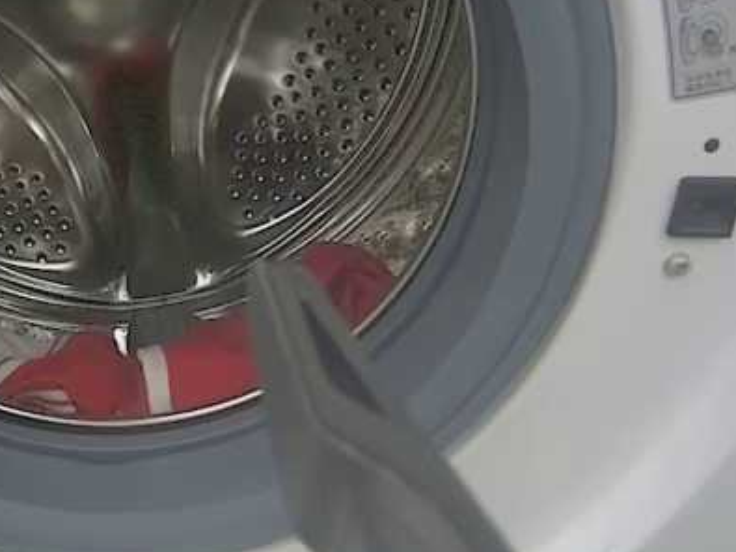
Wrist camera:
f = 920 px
What distance is the clothes at pixel x=112, y=373 from the camera at in centimeters? No need to be exact.
Approximately 52 cm.
What distance is the spot at x=517, y=92 from the camera at in centimeters? No need to be exact.
Approximately 34 cm.
What distance is the spot at x=612, y=409 from the camera at in centimeters? No need to be exact.
Approximately 40 cm.
What distance is the spot at x=686, y=478 from the camera at in centimeters? No need to be exact.
Approximately 40 cm.
What distance is the spot at x=554, y=206 from the camera at in centimeters? No need to be exact.
Approximately 35 cm.
What distance is the spot at x=146, y=454 from the camera at in centimeters? No need to be exact.
Approximately 43 cm.
Give me the range from the camera to the spot at x=92, y=306. In centimeters, please. No need to be exact.
Approximately 75 cm.
